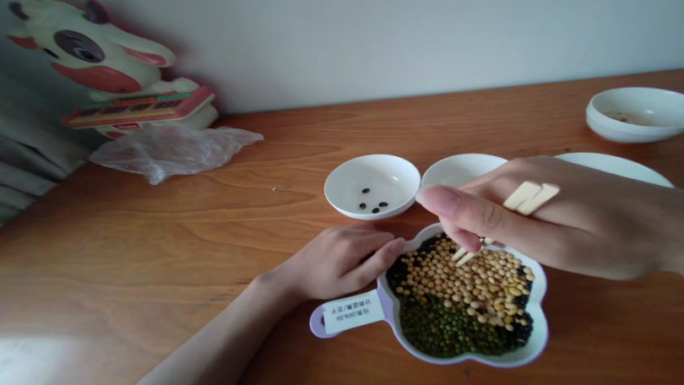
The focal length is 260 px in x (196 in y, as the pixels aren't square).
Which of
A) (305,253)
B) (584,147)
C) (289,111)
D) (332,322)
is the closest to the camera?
(332,322)

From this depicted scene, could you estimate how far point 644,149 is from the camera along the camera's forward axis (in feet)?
0.97

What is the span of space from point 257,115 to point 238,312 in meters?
0.52

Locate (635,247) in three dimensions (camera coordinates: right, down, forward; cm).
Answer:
(12.1, 3.1, 9.6)

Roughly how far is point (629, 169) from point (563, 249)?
0.785 feet

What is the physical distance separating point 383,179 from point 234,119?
17.96 inches

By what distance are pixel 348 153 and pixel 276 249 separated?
0.22 meters

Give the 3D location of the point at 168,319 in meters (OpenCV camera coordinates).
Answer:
(-0.182, 0.177, 0.336)

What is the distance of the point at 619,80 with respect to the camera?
0.42 m

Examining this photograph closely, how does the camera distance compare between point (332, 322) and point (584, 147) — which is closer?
point (332, 322)

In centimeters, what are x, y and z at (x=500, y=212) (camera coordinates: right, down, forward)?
(7.0, 1.2, 11.0)

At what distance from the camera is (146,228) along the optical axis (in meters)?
0.45

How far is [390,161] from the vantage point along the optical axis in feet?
1.02

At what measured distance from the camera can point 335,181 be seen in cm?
32.2

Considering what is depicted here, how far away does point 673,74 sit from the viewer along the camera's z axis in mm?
399

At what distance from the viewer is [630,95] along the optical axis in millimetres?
292

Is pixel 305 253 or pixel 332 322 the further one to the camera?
pixel 305 253

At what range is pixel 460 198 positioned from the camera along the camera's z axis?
11.8 cm

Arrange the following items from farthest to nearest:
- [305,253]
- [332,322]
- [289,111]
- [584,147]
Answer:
[289,111]
[584,147]
[305,253]
[332,322]

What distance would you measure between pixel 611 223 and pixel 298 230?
31.8 cm

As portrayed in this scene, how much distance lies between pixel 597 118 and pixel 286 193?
18.14 inches

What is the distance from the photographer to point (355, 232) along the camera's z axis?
0.28 m
